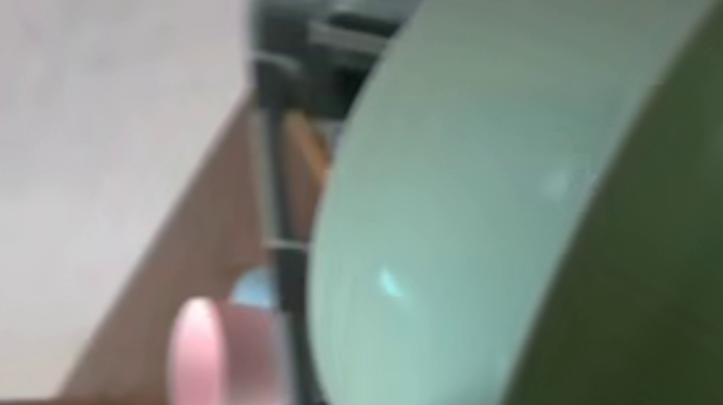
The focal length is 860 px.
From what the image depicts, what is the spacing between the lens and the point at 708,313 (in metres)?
0.15

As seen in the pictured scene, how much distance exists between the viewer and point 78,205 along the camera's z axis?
2.644ft

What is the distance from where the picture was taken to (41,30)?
591mm

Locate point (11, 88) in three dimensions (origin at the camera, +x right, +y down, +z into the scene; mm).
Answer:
(-252, -82, 643)

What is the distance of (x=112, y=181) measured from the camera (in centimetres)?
77.6

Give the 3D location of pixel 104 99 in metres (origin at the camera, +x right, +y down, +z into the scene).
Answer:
(-0.194, -0.078, 0.670)

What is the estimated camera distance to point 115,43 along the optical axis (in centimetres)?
61.6

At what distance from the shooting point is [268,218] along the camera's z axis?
36.9 centimetres

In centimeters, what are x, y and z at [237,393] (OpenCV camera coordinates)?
(-6.2, 9.7, 44.0)

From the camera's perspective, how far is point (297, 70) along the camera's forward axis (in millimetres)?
406

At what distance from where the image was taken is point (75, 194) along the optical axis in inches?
31.12

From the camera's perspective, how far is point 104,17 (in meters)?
0.59
